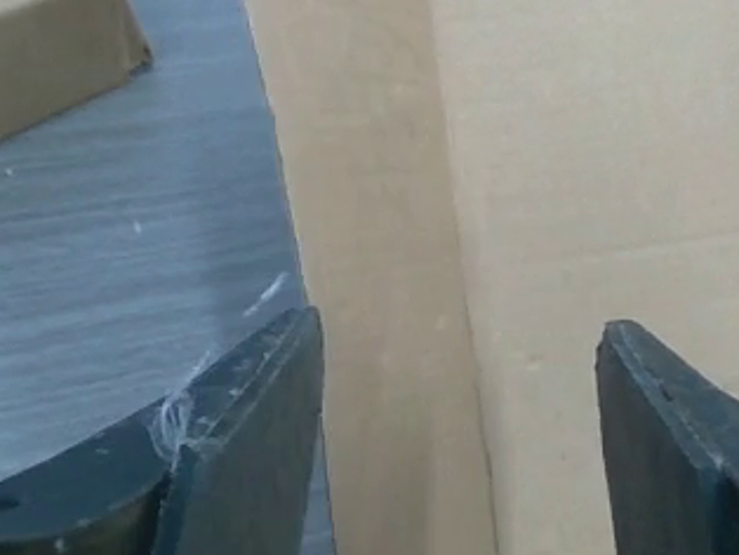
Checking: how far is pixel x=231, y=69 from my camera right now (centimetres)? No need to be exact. 40
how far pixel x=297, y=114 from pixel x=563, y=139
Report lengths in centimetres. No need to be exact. 7
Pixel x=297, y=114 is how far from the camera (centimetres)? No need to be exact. 18
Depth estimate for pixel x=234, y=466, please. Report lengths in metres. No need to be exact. 0.10
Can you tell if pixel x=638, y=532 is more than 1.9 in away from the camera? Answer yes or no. yes
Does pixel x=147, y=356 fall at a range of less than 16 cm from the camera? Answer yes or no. no
